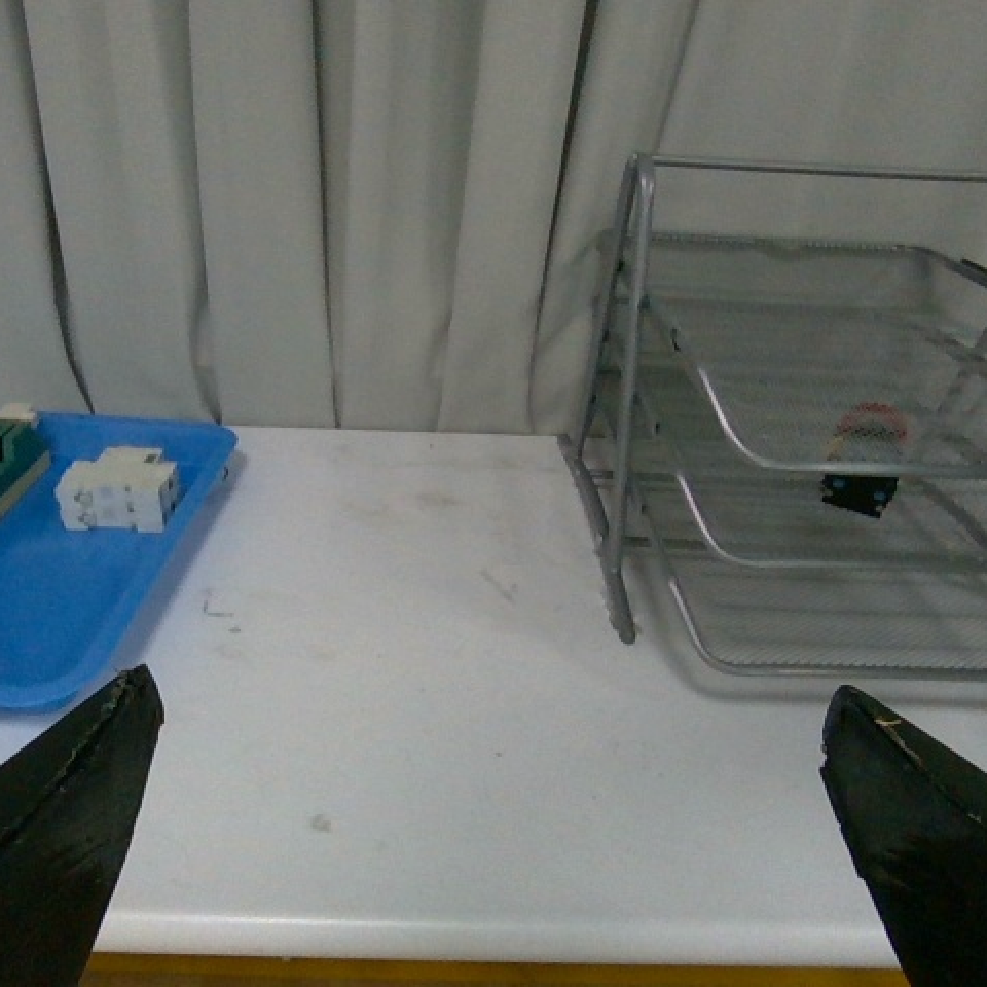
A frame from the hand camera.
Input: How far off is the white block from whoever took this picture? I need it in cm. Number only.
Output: 56.3
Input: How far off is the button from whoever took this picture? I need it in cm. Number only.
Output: 37.6
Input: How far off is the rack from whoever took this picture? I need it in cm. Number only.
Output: 49.8
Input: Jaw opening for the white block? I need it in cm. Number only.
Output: 8.1
